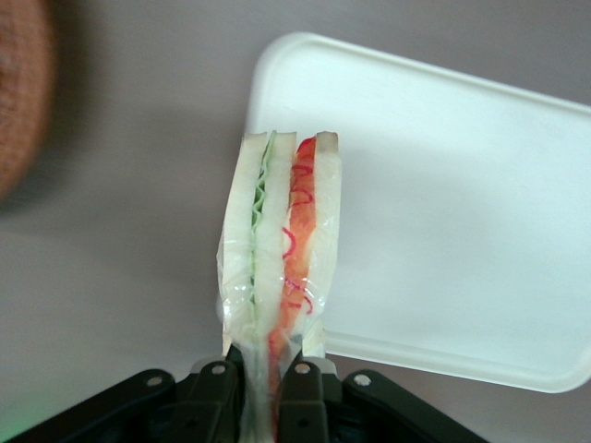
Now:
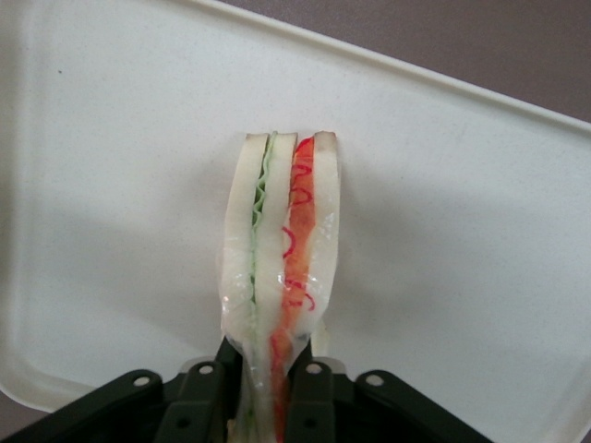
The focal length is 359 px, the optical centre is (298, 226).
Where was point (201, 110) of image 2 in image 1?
[386, 127]
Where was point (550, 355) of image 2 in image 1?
out of view
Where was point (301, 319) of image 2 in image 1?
moved
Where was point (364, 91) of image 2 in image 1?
[499, 109]
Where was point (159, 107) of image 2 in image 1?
[356, 127]
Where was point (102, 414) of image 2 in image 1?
on the gripper
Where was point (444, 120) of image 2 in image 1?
[551, 124]
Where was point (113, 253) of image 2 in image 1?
hidden
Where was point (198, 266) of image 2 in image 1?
[371, 233]
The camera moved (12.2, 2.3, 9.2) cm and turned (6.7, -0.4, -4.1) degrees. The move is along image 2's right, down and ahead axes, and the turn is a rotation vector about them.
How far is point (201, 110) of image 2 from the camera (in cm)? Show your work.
In image 1: (386, 127)
Lens distortion: small
Without the rotation = (386, 127) rotated by (-6.7, 0.4, 4.1) degrees = (392, 177)
Parallax in x = 392 - 201 = 191 px
Pixels from centre = 392 - 298 = 94 px
Depth = (focal length × move right - pixels from centre × move ahead) / parallax = (359 × 12.2 - 94 × 9.2) / 191 = (4379.8 - 864.8) / 191 = 3515 / 191 = 18.4 cm
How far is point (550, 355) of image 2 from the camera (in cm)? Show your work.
In image 1: out of view, so can't triangulate
Estimated depth ≈ 21.8 cm
